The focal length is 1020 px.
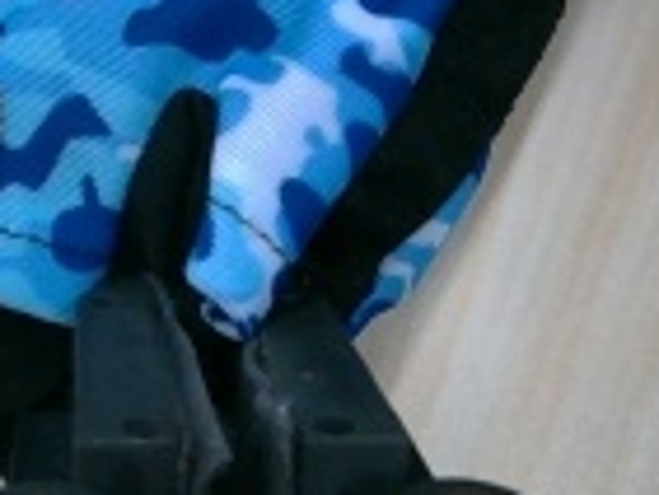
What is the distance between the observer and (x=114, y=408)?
7.2 cm

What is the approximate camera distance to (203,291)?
3.30 inches

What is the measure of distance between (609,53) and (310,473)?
98 millimetres

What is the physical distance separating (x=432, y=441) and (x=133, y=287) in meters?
0.046

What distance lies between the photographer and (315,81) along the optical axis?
10.4 cm

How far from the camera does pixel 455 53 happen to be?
0.118 m

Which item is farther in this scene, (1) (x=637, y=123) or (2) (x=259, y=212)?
(1) (x=637, y=123)

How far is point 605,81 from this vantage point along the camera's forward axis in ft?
0.486

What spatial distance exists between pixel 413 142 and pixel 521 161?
0.038 metres

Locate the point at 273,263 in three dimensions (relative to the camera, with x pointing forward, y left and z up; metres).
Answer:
(0.085, 0.005, -0.001)

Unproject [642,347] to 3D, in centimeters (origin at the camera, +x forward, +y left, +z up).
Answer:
(12.9, -3.6, -1.2)

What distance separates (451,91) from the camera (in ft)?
0.369

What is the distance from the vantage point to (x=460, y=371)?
12.3cm

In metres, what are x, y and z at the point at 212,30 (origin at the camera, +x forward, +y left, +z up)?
(0.108, 0.013, 0.023)

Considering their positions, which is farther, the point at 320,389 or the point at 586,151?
the point at 586,151

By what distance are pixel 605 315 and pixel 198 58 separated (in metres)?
0.059

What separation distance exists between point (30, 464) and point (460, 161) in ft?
0.187

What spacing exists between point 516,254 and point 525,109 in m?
0.022

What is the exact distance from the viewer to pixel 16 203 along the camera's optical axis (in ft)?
0.284

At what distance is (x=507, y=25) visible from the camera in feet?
0.433

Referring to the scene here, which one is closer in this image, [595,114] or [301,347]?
[301,347]
